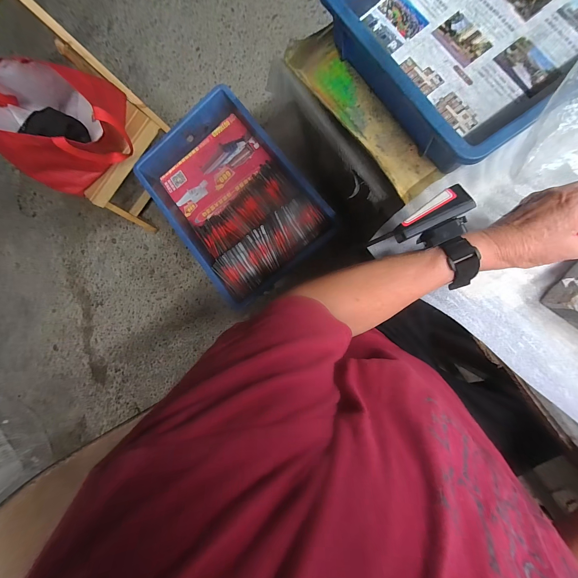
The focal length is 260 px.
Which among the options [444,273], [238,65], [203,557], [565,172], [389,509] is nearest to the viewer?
[203,557]

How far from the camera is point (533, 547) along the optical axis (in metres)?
0.162

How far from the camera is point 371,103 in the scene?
0.366 m

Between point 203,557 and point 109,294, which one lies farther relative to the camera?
point 109,294

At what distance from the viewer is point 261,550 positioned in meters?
0.084

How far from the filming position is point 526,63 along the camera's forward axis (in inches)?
13.06

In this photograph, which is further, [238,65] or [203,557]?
[238,65]

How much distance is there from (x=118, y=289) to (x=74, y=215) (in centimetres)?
36.6

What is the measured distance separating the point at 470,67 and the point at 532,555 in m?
0.495

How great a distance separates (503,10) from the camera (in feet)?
1.111

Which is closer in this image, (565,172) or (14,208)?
(565,172)

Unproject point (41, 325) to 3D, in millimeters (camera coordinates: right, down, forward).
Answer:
(-994, 147, 1051)

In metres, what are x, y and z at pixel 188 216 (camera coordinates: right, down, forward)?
(-0.255, -0.184, 0.662)

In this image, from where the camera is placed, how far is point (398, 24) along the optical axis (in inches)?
14.21

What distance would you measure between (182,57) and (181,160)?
689 millimetres

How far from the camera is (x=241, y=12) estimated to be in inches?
38.92

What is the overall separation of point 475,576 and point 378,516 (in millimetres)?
56

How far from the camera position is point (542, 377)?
306 millimetres

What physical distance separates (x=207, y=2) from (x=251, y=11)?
0.184m

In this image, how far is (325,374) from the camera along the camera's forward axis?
0.175 metres

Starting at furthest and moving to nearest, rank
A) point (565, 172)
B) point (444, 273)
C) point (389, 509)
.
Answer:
point (565, 172), point (444, 273), point (389, 509)

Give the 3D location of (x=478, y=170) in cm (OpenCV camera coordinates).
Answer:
(22.2, -13.8, 30.6)

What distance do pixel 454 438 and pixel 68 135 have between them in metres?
0.862
